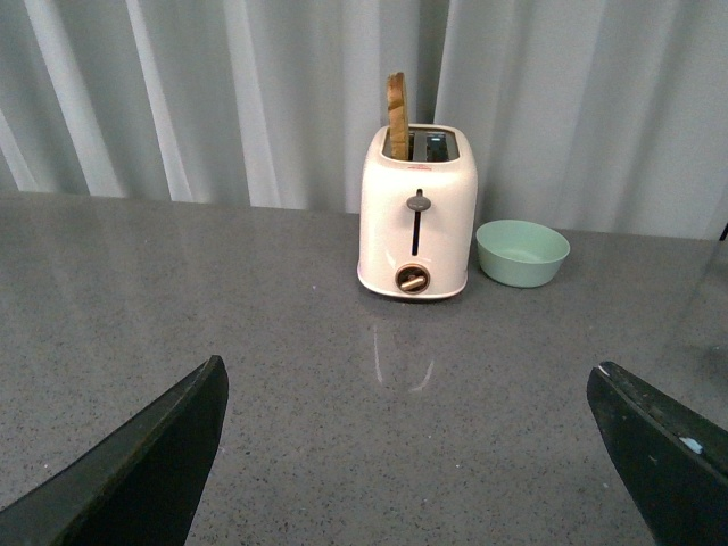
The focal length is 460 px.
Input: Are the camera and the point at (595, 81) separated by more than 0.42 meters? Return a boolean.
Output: True
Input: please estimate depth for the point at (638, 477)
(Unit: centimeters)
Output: Roughly 8.4 centimeters.
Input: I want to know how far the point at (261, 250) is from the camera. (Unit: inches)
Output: Roughly 26.1 inches.
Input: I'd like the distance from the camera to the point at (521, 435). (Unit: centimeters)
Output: Roughly 38.3 centimeters.
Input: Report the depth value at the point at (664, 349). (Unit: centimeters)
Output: Roughly 48.3 centimeters.
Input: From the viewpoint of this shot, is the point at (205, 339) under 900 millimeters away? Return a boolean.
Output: True
